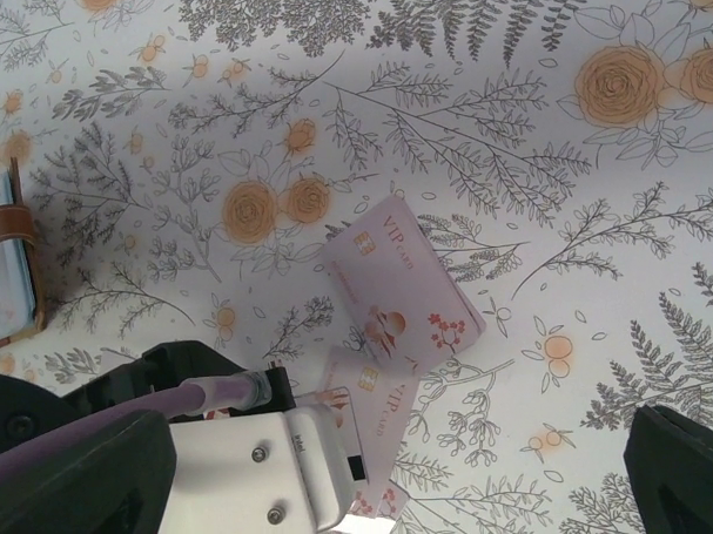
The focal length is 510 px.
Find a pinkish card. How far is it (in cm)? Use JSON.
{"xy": [422, 323], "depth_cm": 26.4}
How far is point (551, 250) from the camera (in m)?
0.25
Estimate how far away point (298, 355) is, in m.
0.29
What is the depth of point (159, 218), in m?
0.33
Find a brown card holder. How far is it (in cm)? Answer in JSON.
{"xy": [6, 220], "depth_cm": 29.6}
